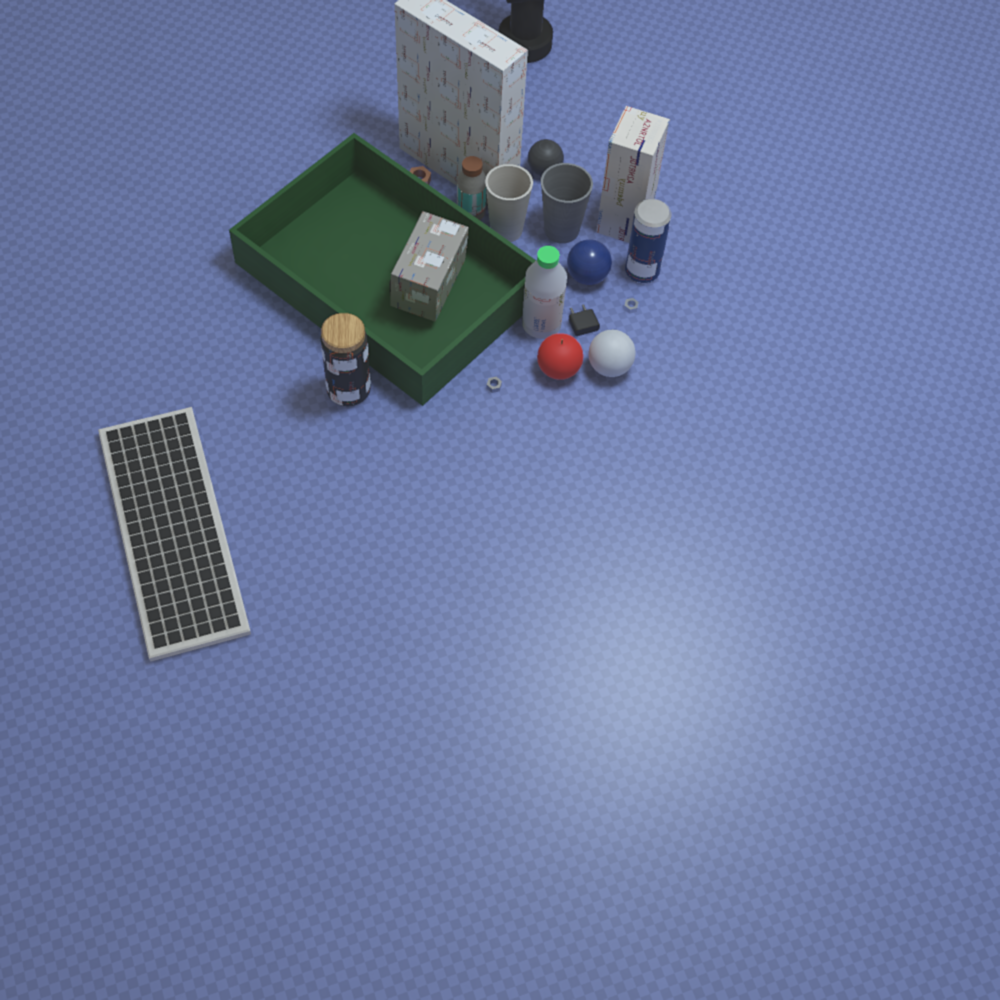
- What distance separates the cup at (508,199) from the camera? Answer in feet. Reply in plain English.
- Approximately 7.0 feet.
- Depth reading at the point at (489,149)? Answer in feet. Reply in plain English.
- The camera is 7.0 feet from the point at (489,149).
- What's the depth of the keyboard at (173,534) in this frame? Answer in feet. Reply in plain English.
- It's about 6.3 feet away.
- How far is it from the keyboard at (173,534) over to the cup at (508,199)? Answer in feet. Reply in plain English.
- The distance is about 2.2 feet.
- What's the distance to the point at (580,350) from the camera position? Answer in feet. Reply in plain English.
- 6.8 feet.
